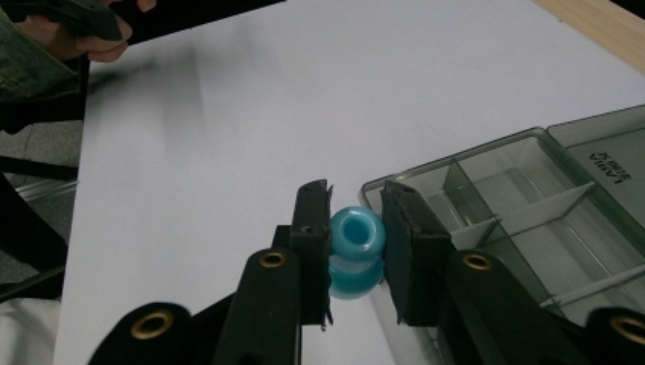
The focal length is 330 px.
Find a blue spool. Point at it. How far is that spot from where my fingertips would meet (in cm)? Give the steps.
Where the fingertips would meet: pixel (347, 207), depth: about 11.2 cm
Blue spool: pixel (356, 263), depth: about 9.2 cm
Forward = object depth - fingertip depth = 9.2 - 11.2 = -2.0 cm
Right of the fingertips: about 0.1 cm
Down from the fingertips: about 1.4 cm
Total distance = sqrt(forward^2 + right^2 + down^2) = sqrt((-2.0)^2 + 0.1^2 + 1.4^2) = 2.4 cm
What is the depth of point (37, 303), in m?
0.355
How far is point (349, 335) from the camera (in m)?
0.202
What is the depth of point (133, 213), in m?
0.274
